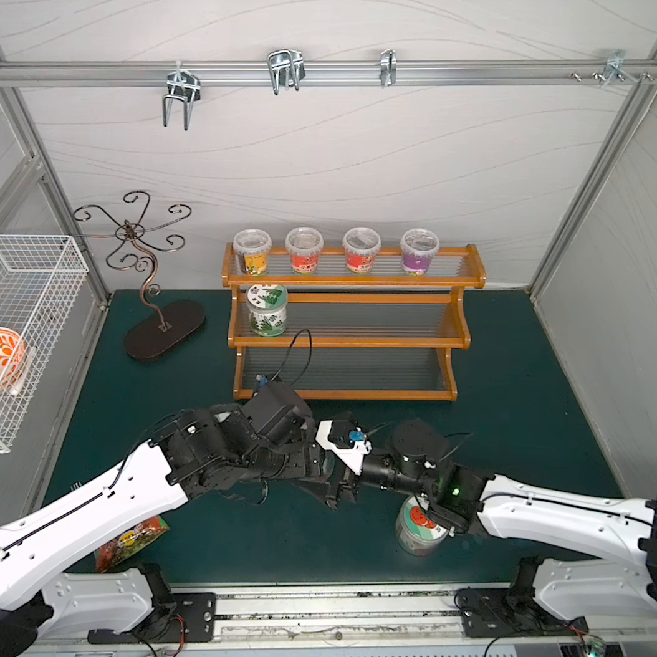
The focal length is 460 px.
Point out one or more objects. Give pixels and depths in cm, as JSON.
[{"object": "small clear container", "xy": [361, 245], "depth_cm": 83.9}, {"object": "small clear yellow seed container", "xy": [252, 245], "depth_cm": 82.8}, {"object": "jar with green tree lid", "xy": [267, 302], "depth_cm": 89.4}, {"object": "small clear red seed container", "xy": [304, 245], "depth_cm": 83.7}, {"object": "small clear container", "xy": [419, 245], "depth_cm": 84.2}, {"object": "black metal jewelry stand", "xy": [176, 320], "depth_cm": 115.6}]
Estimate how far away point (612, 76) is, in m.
0.803
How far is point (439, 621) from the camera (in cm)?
75.3
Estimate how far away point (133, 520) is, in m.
0.447
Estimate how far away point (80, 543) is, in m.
0.416
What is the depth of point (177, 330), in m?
1.136
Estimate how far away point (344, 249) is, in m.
0.838
